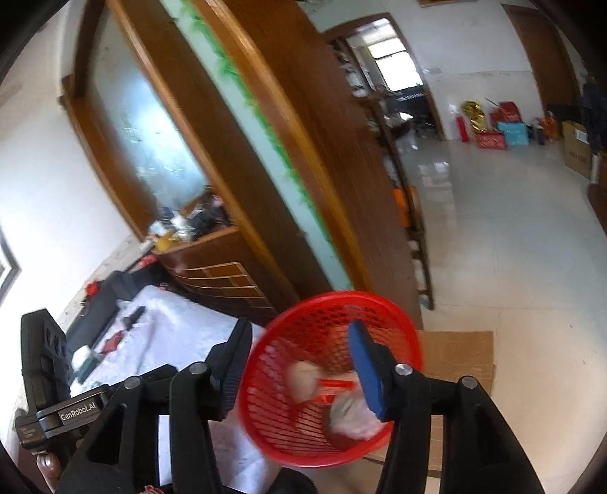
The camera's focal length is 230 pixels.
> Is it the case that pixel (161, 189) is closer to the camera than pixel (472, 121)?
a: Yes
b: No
a
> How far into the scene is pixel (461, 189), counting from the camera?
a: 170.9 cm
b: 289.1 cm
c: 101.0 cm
a
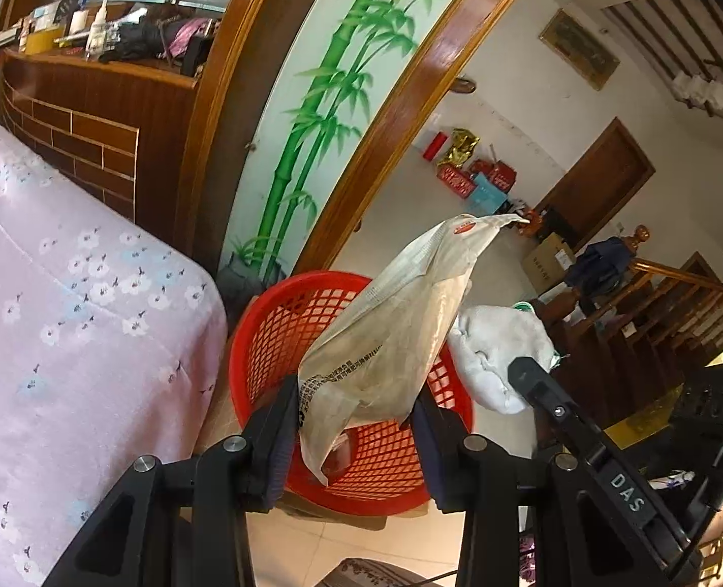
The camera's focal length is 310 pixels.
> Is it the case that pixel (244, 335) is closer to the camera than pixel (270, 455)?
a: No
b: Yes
a
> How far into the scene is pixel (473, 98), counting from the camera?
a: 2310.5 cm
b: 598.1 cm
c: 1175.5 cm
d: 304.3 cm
d
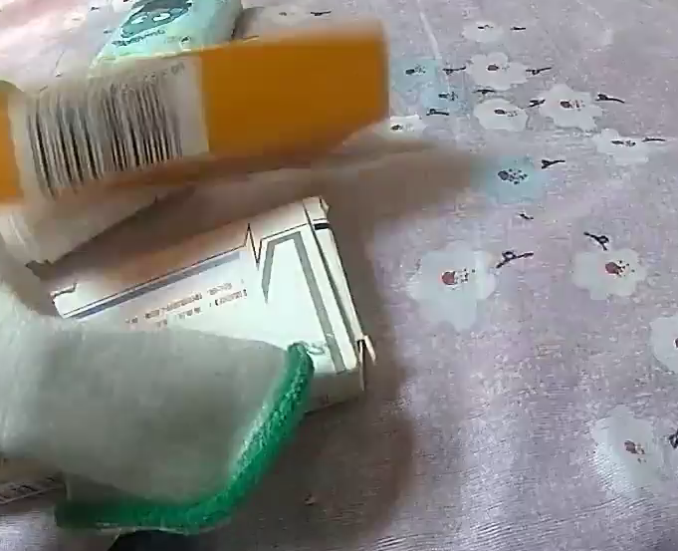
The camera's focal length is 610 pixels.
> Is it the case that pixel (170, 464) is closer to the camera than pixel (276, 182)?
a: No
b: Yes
b
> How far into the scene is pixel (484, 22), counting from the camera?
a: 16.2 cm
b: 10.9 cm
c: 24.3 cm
c
